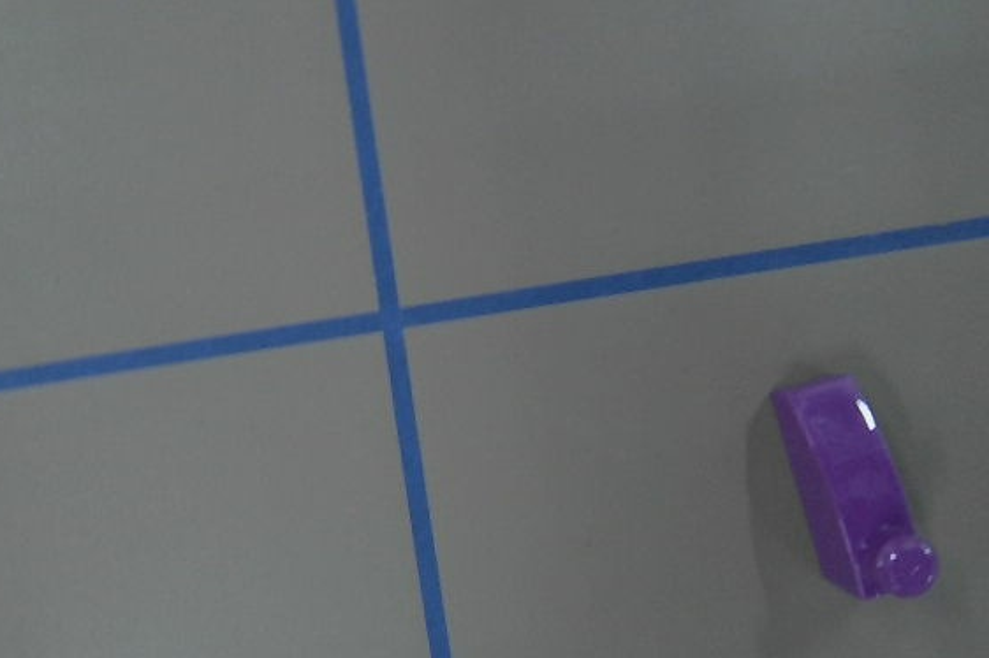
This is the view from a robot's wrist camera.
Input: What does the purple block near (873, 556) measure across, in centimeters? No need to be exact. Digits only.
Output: 4
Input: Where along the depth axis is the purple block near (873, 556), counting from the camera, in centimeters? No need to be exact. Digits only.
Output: 35
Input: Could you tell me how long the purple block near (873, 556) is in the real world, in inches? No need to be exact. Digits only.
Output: 4
